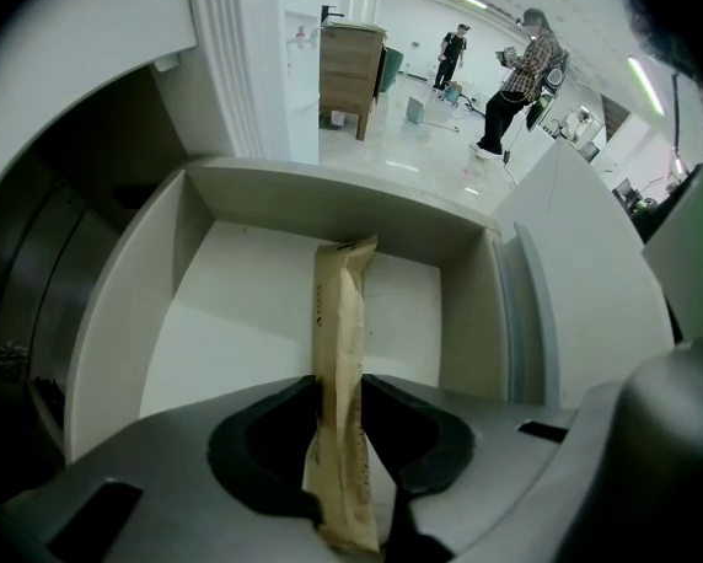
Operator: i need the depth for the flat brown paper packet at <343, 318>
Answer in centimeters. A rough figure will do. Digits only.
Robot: 10
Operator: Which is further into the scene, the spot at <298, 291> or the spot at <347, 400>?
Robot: spot at <298, 291>
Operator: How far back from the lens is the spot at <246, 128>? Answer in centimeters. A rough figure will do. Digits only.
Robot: 11
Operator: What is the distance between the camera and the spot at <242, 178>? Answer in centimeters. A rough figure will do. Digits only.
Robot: 10
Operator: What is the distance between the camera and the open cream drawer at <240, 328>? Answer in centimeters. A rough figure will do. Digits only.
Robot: 11
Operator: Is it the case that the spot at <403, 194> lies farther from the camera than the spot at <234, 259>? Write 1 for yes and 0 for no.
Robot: 0
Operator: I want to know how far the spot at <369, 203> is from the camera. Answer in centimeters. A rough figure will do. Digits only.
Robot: 11
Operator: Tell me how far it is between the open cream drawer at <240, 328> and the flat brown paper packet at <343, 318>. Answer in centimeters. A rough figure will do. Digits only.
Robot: 7
